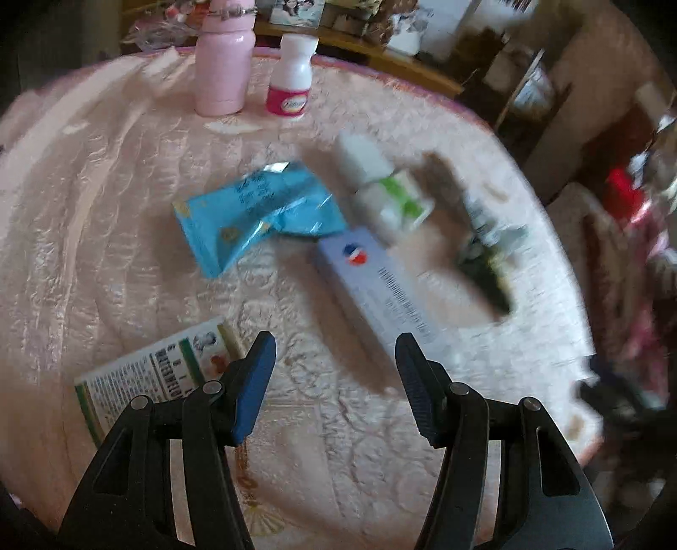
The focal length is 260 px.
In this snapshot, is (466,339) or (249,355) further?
(466,339)

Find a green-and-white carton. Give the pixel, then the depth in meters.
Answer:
(394, 199), 0.211 meters

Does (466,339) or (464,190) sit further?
(464,190)

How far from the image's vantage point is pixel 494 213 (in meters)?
0.31

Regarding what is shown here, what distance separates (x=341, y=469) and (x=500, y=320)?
197 mm

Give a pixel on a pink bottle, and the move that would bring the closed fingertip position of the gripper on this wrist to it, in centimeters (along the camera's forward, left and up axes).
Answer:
[224,71], offset (6.2, 11.6, 25.2)

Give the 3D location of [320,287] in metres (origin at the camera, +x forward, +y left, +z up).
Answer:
(0.178, 0.010, -0.007)

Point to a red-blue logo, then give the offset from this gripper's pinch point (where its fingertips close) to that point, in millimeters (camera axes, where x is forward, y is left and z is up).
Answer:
(355, 254), offset (45, -14, 49)

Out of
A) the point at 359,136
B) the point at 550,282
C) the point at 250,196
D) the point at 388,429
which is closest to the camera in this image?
the point at 388,429

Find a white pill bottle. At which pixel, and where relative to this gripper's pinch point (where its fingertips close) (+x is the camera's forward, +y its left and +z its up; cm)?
[293,80], offset (8.8, 4.4, 24.4)

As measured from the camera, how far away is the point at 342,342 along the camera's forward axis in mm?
164

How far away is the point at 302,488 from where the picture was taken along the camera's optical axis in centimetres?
11.3

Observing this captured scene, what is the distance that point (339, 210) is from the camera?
0.22 metres

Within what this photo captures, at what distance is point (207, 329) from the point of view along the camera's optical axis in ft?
0.47

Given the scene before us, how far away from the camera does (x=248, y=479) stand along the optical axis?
0.11 m

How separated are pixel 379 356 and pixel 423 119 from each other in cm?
43.1

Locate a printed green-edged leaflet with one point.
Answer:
(147, 372)

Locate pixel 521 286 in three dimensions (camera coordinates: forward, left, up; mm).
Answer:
(252, -223, -12)

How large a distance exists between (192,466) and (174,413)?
2.7 centimetres

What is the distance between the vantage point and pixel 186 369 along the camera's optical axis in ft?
0.41

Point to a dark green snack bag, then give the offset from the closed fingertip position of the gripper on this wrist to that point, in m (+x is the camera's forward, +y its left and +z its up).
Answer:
(482,262), offset (0.080, -0.135, 0.048)

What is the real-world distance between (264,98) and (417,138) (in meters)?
0.23

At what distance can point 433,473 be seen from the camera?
0.13 m
